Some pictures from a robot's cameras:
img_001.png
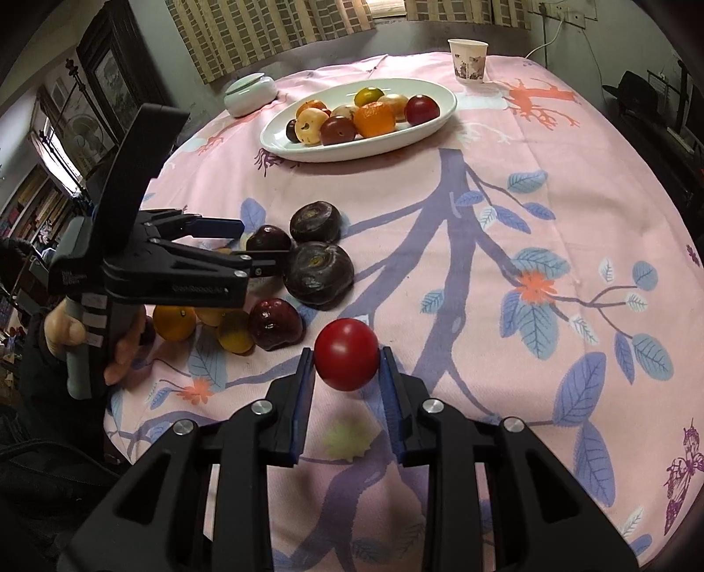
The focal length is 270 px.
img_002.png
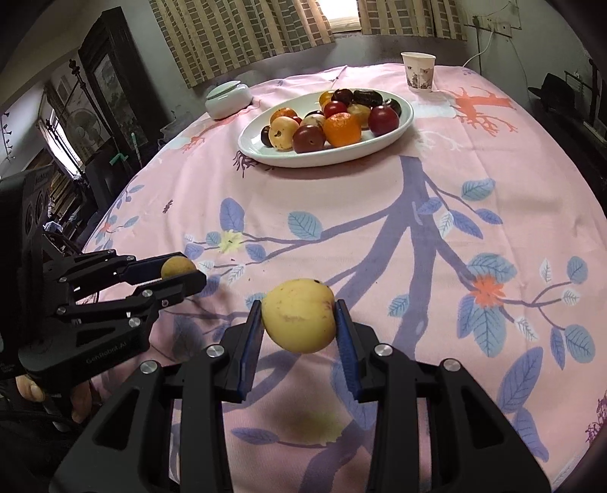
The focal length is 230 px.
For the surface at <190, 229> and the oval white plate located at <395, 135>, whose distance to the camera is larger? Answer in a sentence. I think the surface at <190, 229>.
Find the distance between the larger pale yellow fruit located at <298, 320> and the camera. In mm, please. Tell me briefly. Somewhere near 108 millimetres.
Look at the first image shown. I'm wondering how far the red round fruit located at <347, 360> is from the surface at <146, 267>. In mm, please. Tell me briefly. approx 105 millimetres
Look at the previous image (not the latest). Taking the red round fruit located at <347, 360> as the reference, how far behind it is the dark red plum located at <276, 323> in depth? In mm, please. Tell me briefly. Something like 45 millimetres.
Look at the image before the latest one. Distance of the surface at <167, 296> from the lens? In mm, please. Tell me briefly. 115 millimetres, roughly.
